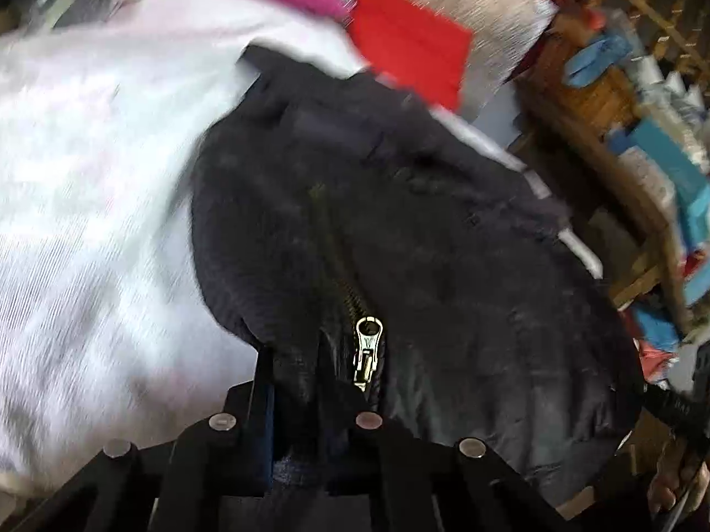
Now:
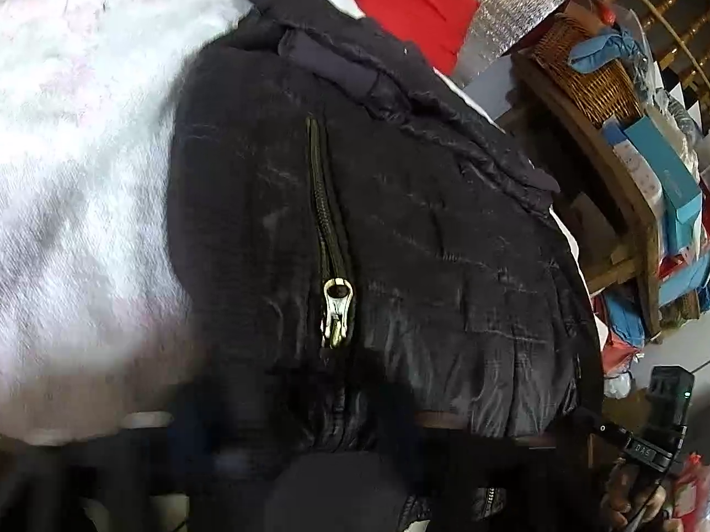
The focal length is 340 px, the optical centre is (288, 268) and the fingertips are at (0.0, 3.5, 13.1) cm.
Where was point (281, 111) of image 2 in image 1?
[288, 183]
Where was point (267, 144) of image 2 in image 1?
[279, 216]
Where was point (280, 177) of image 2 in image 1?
[294, 245]
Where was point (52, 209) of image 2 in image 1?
[91, 297]
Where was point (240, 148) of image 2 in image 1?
[254, 226]
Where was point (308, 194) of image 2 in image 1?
[322, 258]
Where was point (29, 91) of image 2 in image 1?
[58, 181]
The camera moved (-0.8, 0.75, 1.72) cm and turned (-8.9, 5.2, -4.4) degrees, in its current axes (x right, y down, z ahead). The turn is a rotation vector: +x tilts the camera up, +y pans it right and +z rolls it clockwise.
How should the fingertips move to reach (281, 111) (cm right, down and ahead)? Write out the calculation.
Match in image 1: (288, 183)
Lens distortion: too large to triangulate
Depth: about 17.6 cm
Right of the camera: about -0.4 cm
Down from the camera: about -8.8 cm
Offset = (right, down, depth) - fingertips = (-0.4, -8.8, 17.6) - (0.0, 3.5, 13.1) = (-0.4, -12.3, 4.5) cm
Would the fingertips close on that exact spot? no
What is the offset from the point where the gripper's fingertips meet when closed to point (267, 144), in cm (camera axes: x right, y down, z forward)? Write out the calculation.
Match in image 1: (279, 216)
Lens distortion: too large to triangulate
Depth: about 15.8 cm
Right of the camera: about -1.0 cm
Down from the camera: about -6.1 cm
Offset = (right, down, depth) - fingertips = (-1.0, -6.1, 15.8) - (0.0, 3.5, 13.1) = (-1.0, -9.6, 2.7) cm
Would the fingertips close on that exact spot? no
